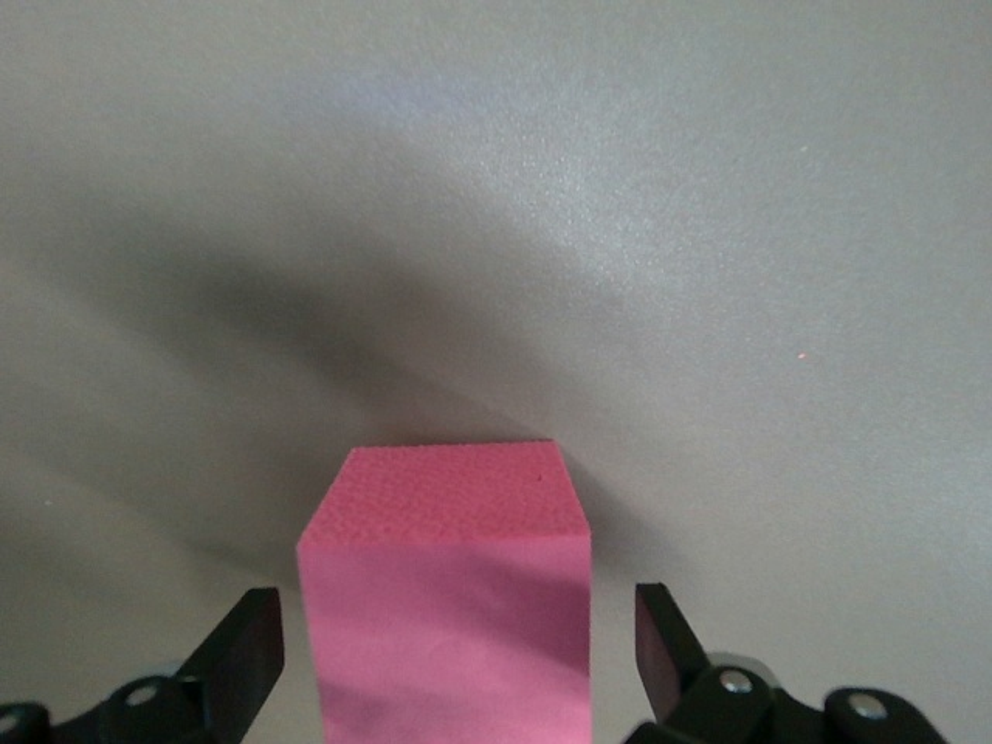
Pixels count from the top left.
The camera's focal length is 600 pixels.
The straight-line distance between the gripper tips and the red block at pixel 448,597 is 47 mm.
